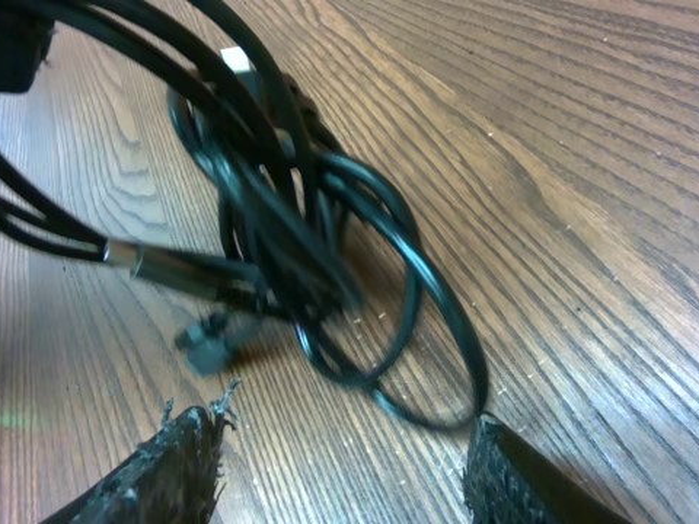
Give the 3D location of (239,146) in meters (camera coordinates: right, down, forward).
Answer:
(-0.025, -0.026, 0.106)

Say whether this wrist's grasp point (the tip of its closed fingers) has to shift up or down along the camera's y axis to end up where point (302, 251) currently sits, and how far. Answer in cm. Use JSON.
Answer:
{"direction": "up", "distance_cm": 3.7}

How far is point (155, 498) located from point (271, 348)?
14.4 centimetres

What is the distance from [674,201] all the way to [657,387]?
61 mm

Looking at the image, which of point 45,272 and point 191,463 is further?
point 45,272

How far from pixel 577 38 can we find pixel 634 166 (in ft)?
0.228

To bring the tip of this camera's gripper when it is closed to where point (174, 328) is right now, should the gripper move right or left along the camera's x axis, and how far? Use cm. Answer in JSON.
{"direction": "left", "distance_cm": 8.9}

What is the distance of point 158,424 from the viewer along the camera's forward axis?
0.219m

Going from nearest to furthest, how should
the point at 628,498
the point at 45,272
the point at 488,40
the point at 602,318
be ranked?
the point at 628,498, the point at 602,318, the point at 488,40, the point at 45,272

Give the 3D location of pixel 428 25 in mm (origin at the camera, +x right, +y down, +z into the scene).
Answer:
(41, -123, 245)

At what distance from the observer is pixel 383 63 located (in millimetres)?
250

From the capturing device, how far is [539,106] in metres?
0.191

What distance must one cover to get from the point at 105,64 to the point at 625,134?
0.453 metres

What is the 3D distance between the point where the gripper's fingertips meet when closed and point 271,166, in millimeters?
62

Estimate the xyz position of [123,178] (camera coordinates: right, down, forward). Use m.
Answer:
(-0.160, -0.059, 0.334)

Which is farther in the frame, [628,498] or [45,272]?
[45,272]

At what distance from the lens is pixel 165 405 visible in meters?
0.222

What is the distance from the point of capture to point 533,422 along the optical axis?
0.144 metres

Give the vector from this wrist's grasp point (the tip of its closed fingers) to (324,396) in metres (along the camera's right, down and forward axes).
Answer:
(-0.010, 0.018, 0.088)

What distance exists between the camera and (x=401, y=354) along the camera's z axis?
17.4cm

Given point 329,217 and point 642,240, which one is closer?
point 329,217

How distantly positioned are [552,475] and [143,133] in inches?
14.03

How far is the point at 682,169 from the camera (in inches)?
6.07

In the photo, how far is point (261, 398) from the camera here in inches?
7.75

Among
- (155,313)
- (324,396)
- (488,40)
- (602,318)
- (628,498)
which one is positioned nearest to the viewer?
(628,498)

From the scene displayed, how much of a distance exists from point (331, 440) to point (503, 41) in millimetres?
188

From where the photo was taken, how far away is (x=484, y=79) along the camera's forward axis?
8.31 inches
